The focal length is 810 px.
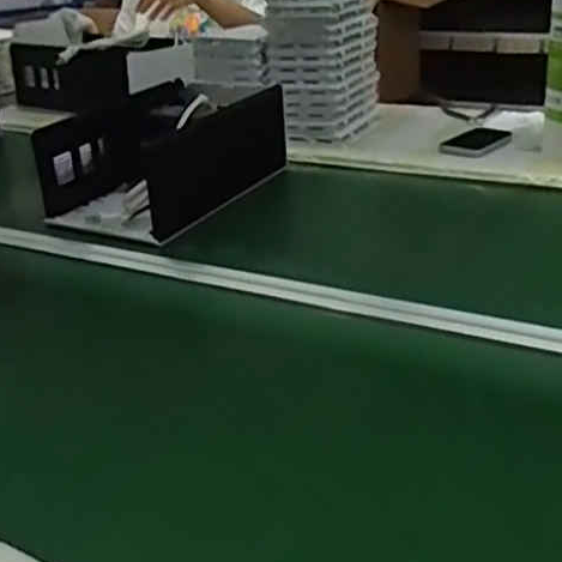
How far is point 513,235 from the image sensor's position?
1.373 m

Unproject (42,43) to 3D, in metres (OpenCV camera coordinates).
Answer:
(-0.516, -0.514, 1.718)

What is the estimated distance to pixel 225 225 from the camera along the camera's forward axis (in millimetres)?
1161

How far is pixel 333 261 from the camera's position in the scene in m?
1.362

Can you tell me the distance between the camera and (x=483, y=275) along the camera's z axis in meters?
1.426

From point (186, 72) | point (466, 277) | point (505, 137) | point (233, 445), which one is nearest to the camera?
point (233, 445)

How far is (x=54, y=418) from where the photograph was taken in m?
1.028

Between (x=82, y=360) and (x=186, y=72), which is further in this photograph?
(x=186, y=72)

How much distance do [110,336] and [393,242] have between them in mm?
564

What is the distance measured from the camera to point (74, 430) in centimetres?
104.1

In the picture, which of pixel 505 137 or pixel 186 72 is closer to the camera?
pixel 505 137

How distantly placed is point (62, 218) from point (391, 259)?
0.576 metres

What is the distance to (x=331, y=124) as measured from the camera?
1.331 meters

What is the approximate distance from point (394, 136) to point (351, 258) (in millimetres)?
223

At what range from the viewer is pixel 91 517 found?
102.5 centimetres

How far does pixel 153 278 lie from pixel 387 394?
1.063 ft

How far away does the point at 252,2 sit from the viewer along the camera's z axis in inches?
71.34

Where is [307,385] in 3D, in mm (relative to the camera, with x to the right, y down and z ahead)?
(29, 116, 905)

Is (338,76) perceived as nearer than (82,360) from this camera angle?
No

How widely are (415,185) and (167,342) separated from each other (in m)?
0.533

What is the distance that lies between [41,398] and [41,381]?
0.022m

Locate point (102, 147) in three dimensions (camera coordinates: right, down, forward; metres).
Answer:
(-0.268, -0.200, 1.197)

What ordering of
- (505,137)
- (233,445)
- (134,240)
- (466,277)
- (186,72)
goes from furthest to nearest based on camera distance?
(186,72) → (466,277) → (505,137) → (134,240) → (233,445)
